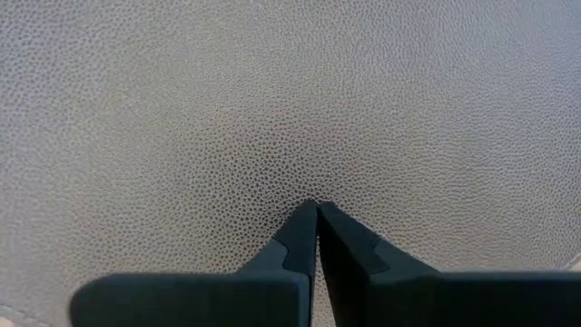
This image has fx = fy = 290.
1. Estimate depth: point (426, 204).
The estimated depth of point (426, 204) from the camera is 10.8cm.
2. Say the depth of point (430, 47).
The estimated depth of point (430, 47) from the camera is 10.1cm.
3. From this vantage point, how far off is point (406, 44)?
Point (406, 44) is at a depth of 10.0cm.
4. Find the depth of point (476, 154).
From where the picture was taken, point (476, 154) is about 10.8cm away.
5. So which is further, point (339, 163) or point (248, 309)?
In terms of distance to the camera, between point (339, 163) and point (248, 309) the larger belongs to point (339, 163).
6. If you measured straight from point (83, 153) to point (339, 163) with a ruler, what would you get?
The actual distance between point (83, 153) and point (339, 163) is close to 8.5cm.
